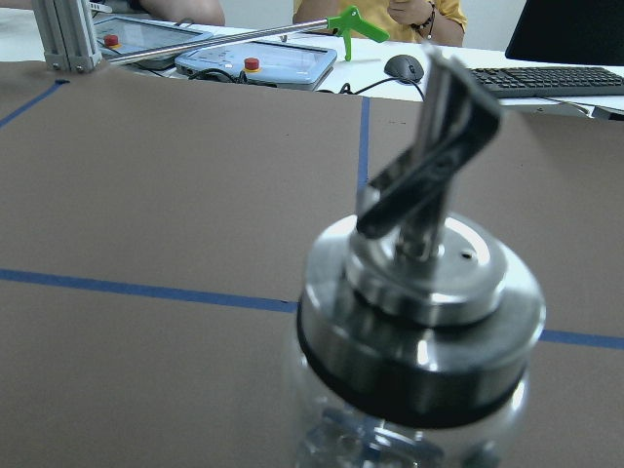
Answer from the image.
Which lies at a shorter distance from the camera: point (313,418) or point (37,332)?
Point (313,418)

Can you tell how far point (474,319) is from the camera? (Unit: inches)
3.4 inches

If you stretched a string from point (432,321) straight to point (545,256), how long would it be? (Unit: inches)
13.1 inches

